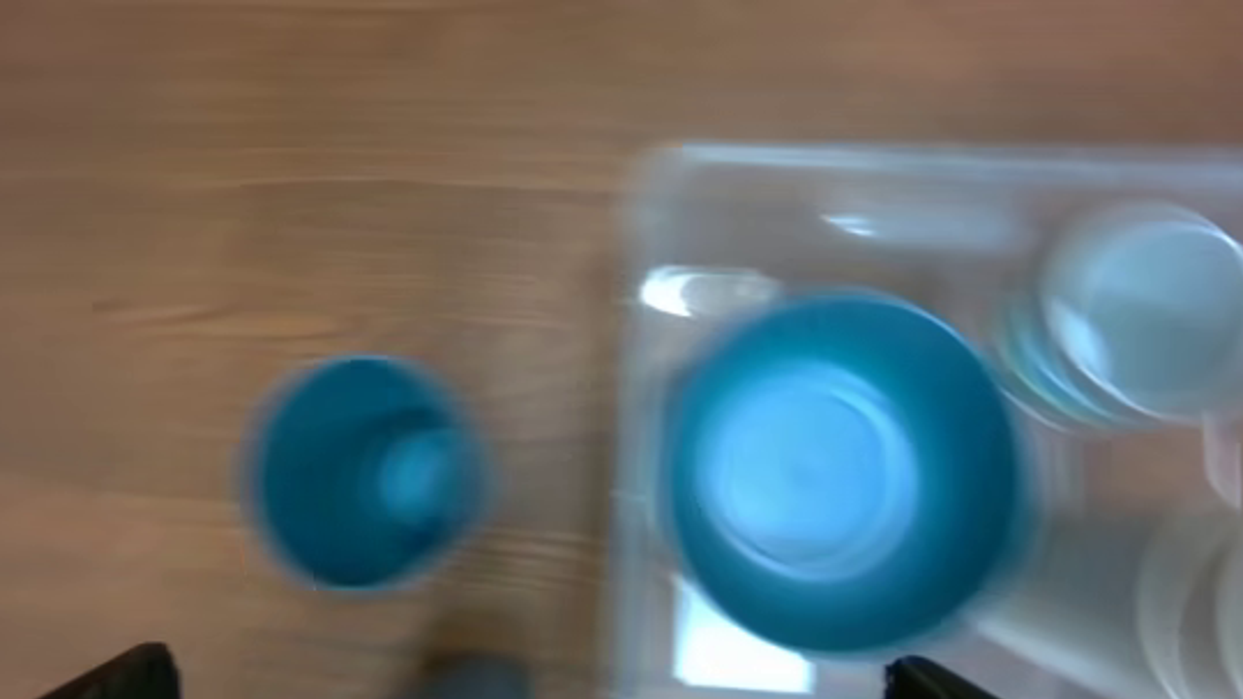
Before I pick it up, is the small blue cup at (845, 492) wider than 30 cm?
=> no
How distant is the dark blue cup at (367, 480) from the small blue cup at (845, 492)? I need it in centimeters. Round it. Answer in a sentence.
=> I get 27 cm.
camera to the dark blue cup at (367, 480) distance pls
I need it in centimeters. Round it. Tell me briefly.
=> Maybe 44 cm.
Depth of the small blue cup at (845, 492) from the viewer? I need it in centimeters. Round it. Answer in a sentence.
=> The camera is 40 cm from the small blue cup at (845, 492).
